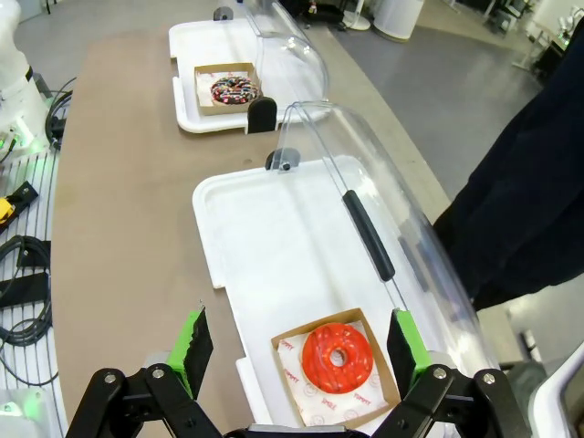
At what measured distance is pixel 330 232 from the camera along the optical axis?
20.41 inches

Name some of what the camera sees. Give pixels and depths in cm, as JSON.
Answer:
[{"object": "red glazed donut", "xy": [337, 357], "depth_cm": 39.9}]

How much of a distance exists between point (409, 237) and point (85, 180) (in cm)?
52.2

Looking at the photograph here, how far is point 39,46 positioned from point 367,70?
290.4 cm

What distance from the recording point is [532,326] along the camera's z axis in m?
1.480

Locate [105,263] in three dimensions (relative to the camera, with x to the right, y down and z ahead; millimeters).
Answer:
(-278, 54, 435)

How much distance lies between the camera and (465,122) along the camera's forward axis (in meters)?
2.296

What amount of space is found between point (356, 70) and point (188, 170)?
223.1 centimetres

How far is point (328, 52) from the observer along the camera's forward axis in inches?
95.24

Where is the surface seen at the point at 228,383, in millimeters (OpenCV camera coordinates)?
(-82, 202, 387)

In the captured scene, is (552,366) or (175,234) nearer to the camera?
(175,234)

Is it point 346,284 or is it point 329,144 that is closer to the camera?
point 329,144

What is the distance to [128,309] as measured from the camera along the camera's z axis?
0.409 meters

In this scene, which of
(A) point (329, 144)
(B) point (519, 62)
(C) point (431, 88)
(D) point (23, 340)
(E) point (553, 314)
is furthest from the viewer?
(B) point (519, 62)

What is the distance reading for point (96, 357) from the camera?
367mm

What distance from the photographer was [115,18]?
7.515 ft

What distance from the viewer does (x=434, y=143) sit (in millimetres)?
2075

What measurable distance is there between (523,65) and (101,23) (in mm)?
5254
